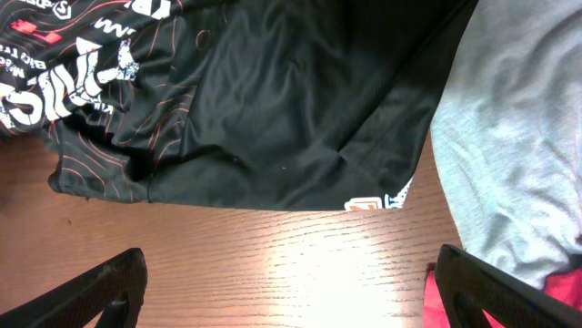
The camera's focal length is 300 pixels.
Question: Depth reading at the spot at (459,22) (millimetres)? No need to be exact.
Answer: approximately 182 mm

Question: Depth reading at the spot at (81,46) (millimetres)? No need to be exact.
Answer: approximately 249 mm

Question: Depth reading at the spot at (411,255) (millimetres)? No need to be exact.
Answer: approximately 209 mm

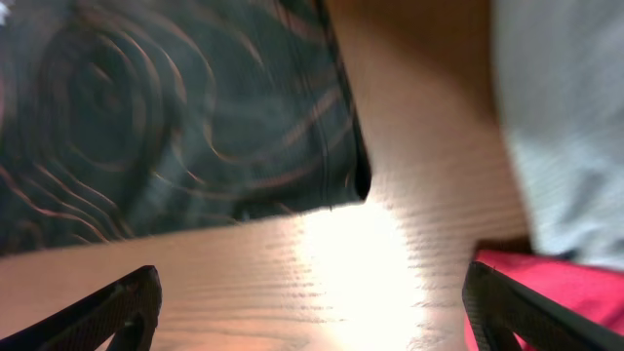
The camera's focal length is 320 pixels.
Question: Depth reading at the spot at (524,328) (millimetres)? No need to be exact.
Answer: approximately 70 mm

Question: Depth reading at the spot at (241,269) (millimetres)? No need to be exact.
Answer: approximately 202 mm

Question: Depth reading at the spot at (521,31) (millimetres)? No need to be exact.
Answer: approximately 128 mm

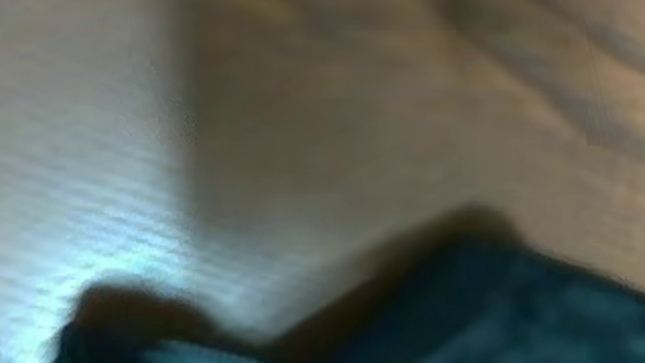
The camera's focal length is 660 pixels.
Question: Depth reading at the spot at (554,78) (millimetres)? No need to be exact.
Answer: approximately 163 mm

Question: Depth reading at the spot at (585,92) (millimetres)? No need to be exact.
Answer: approximately 165 mm

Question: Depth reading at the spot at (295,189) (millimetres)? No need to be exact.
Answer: approximately 160 mm

